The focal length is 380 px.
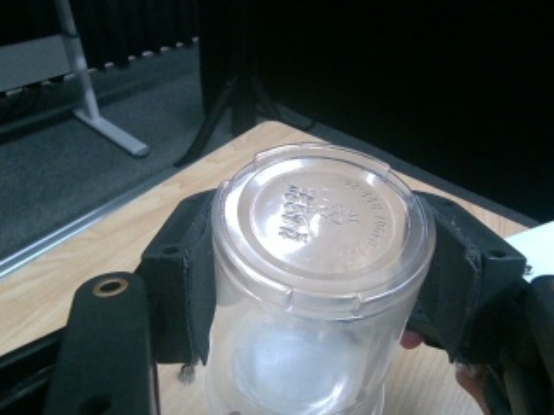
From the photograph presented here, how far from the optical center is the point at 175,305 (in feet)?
0.246

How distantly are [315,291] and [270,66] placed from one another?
141.8 centimetres

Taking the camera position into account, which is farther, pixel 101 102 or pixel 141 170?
pixel 101 102

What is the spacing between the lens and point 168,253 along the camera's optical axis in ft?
0.248

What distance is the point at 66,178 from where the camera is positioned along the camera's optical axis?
56.18 inches

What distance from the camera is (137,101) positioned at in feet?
6.341

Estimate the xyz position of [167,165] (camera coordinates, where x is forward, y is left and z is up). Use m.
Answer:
(1.540, 0.448, 0.173)

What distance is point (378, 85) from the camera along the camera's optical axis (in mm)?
1109

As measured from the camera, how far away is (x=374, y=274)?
0.252 feet

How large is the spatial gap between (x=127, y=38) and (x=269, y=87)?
1280 millimetres

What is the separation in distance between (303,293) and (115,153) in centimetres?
166.3

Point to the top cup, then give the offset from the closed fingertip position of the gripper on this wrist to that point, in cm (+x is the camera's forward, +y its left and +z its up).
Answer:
(321, 211), offset (-2.4, 0.0, 0.7)

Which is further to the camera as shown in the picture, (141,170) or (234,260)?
(141,170)

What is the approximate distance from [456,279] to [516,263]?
0.012 metres

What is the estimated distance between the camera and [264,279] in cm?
7.6

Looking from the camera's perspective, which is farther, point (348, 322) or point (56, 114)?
point (56, 114)

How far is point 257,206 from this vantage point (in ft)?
0.293

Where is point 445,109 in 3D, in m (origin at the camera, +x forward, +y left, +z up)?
(1.011, -0.458, 0.265)
